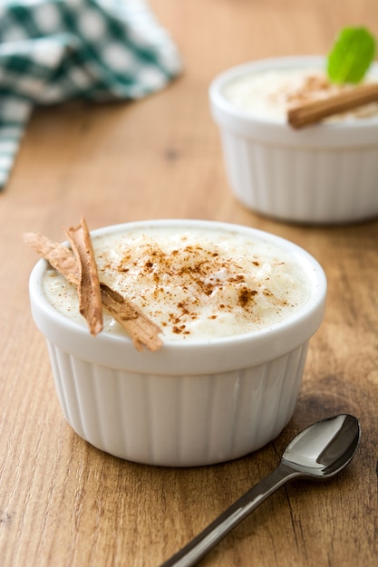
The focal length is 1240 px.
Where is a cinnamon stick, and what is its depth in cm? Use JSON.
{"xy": [108, 294], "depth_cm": 37.8}
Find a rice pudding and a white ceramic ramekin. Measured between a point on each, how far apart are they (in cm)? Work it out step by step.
Rice pudding: at (192, 280), depth ~ 39.0 cm
White ceramic ramekin: at (179, 378), depth ~ 36.8 cm
Offset across the image ~ 2.9 cm
Depth offset = 39.0 - 36.8 = 2.2 cm
Distance = sqrt(offset across the image**2 + depth offset**2) = sqrt(2.9**2 + 2.2**2) = 3.6 cm
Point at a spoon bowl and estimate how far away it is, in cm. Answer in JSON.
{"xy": [324, 447], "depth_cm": 39.0}
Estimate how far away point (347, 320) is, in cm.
48.6
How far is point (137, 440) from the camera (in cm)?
38.3
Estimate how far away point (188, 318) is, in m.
0.375
